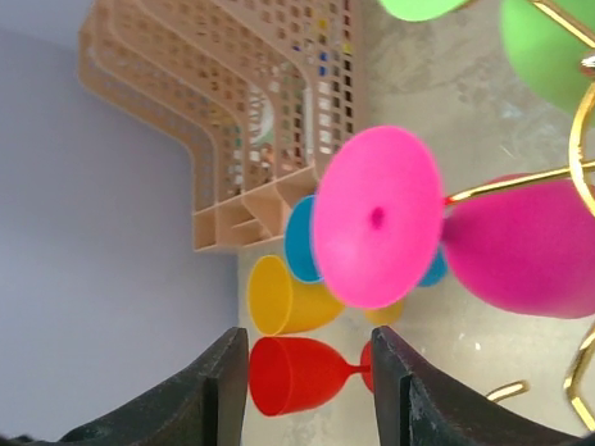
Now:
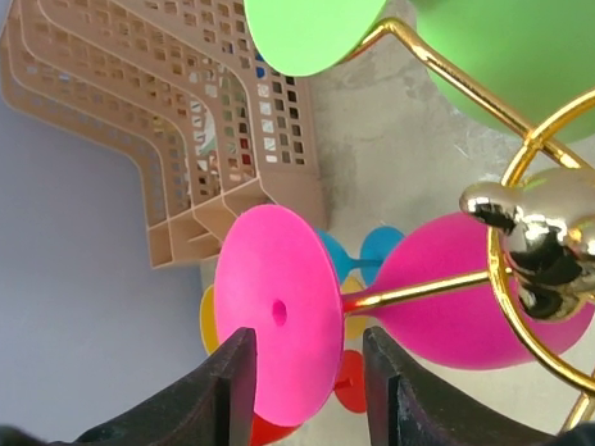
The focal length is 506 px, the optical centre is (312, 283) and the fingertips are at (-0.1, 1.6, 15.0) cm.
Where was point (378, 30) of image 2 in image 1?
out of view
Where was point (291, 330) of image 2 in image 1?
[388, 231]
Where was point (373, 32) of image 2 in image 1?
out of view
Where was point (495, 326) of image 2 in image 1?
[550, 264]
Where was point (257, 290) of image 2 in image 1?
[358, 200]
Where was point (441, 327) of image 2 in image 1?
[504, 260]
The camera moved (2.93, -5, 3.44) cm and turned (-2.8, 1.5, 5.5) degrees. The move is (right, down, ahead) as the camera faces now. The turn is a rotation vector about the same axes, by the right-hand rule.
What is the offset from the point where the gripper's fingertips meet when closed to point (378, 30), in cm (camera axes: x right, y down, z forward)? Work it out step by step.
Same point in image 1: out of view, so can't triangulate
Depth ~ 13.0 cm
Right of the camera = (x - centre x) * depth / focal length = (378 - 312) * 13.0 / 506 = 1.7 cm
Down from the camera = (y - centre y) * depth / focal length = (30 - 283) * 13.0 / 506 = -6.5 cm
From the fingertips = (right, down, depth) - fingertips = (1.7, -6.5, 13.0) - (-0.1, 1.6, 15.0) = (1.8, -8.1, -2.0) cm
Between the fingers? no
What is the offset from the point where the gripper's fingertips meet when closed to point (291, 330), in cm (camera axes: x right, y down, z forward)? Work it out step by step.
Same point in image 1: (388, 231)
Lens distortion: small
Corrected for the turn = (388, 231) rotated by (2.8, -1.5, -5.5) degrees = (368, 200)
Parallax in y = 200 - 330 = -130 px
Pixels from centre = 200 - 283 = -83 px
Depth = (focal length * move down - pixels from centre * move ahead) / parallax = (506 * (-5) - (-83) * 3.44) / (-130) = (-2530 - (-285.52)) / (-130) = -2244.48 / (-130) = 17.3 cm
Right of the camera = (x - centre x) * depth / focal length = (291 - 312) * 17.3 / 506 = -0.7 cm
Down from the camera = (y - centre y) * depth / focal length = (330 - 283) * 17.3 / 506 = 1.6 cm
From the fingertips = (right, down, depth) - fingertips = (-0.7, 1.6, 17.3) - (-0.1, 1.6, 15.0) = (-0.6, 0.0, 2.3) cm
Between the fingers? maybe
